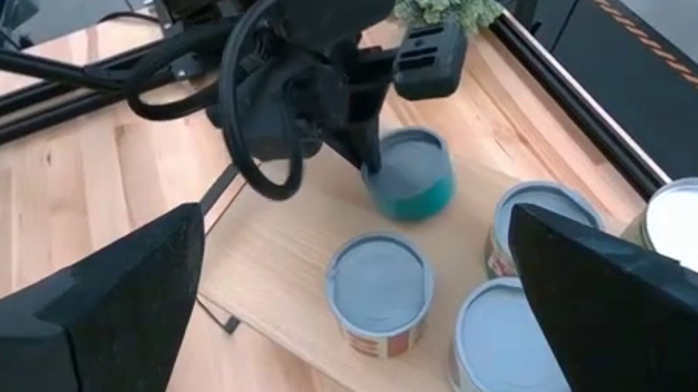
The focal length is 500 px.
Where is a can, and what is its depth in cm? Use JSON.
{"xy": [380, 277], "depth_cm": 30.8}
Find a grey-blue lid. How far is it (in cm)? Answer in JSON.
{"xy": [553, 195], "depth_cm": 32.1}
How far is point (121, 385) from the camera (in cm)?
7.0
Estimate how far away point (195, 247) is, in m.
0.100
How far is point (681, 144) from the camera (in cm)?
145.9
